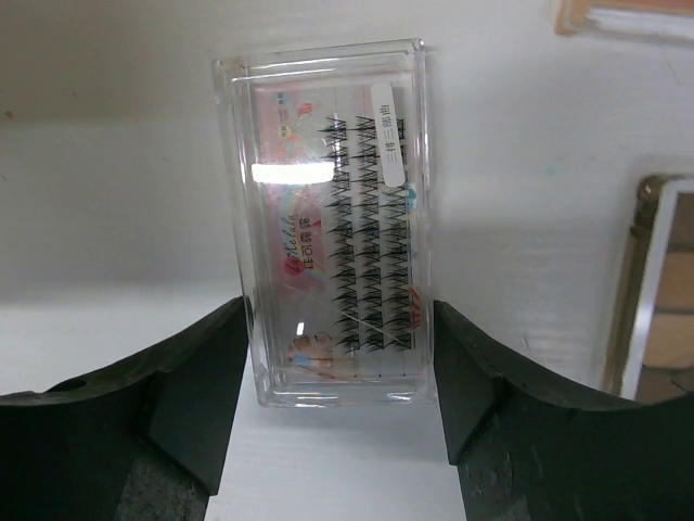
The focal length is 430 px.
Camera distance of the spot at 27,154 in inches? 5.9 in
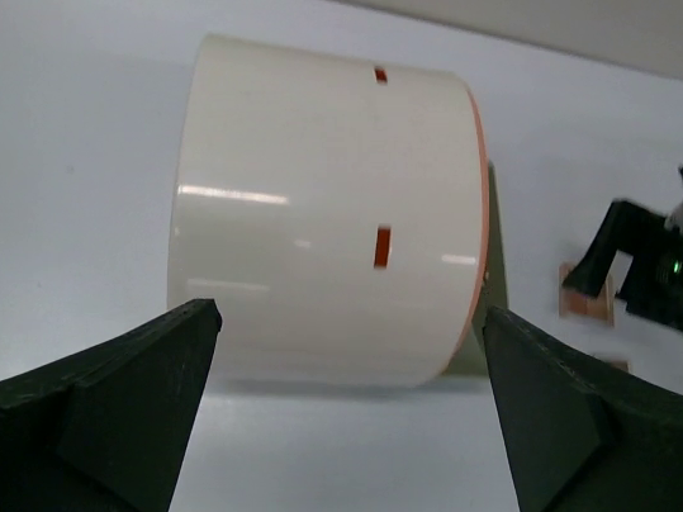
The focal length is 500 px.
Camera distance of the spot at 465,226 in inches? 10.7 in
